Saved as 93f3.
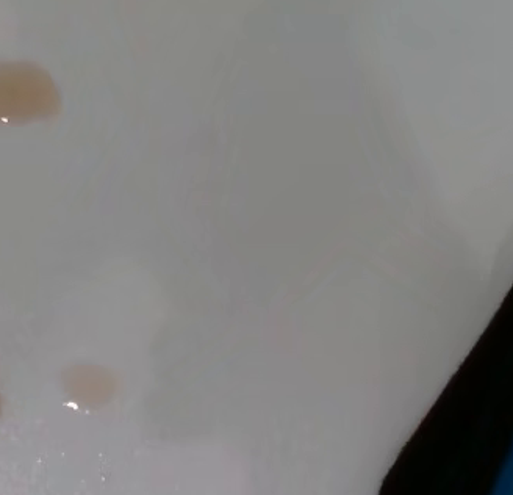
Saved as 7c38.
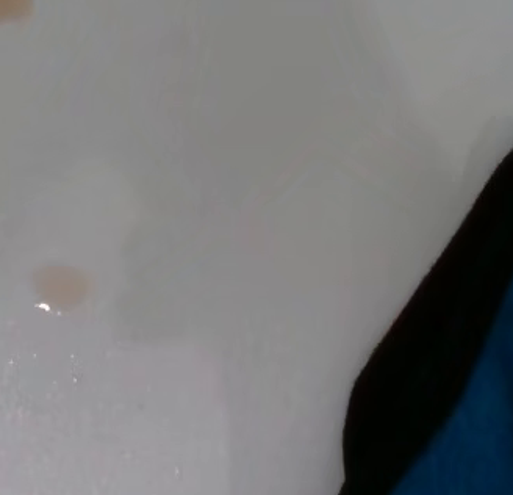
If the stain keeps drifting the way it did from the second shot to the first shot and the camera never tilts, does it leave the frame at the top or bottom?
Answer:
bottom
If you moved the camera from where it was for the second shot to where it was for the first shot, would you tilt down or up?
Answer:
up
